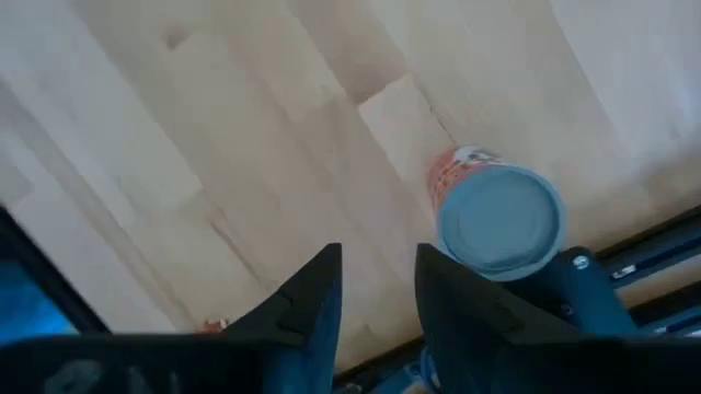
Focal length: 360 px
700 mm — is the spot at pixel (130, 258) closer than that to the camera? Yep
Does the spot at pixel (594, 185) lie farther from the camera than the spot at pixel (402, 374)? Nope
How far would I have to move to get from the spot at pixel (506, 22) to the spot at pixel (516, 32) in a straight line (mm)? 9 mm
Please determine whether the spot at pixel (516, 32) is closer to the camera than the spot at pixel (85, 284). Yep
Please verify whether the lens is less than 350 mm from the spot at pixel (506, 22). Yep
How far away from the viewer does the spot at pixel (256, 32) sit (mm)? 260 mm
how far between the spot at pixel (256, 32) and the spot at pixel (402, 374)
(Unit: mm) 292 mm
